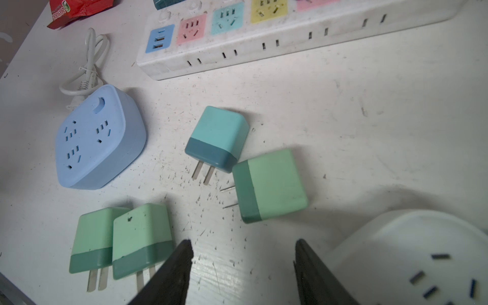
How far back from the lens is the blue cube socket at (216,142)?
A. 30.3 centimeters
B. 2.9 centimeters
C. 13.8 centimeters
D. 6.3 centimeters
C
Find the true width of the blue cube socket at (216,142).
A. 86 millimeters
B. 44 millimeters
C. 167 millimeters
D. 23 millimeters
B
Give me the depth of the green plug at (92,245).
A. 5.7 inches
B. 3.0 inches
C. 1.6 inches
A
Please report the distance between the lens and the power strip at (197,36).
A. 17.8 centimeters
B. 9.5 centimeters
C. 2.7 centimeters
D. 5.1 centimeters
A
